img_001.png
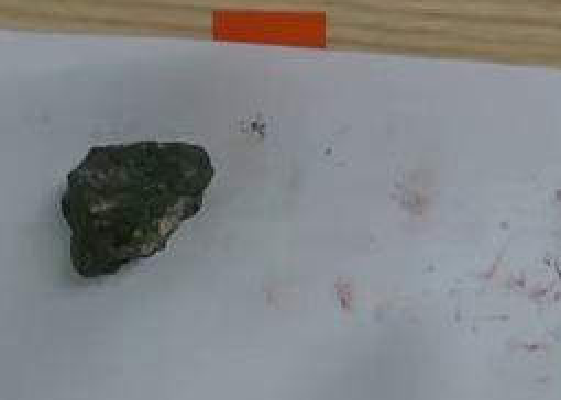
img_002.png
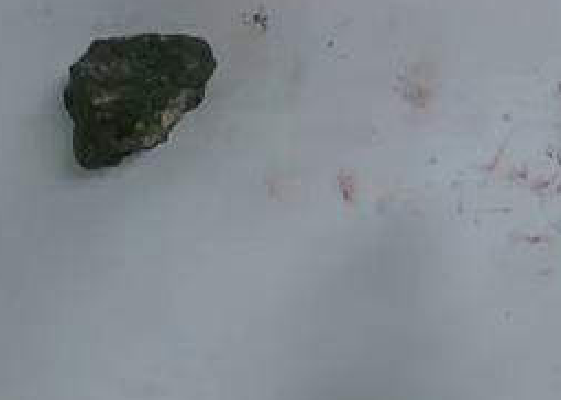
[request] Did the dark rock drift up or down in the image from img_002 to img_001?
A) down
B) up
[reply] A
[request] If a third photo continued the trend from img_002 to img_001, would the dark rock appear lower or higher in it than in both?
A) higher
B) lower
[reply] B
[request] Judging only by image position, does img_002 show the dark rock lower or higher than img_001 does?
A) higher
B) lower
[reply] A
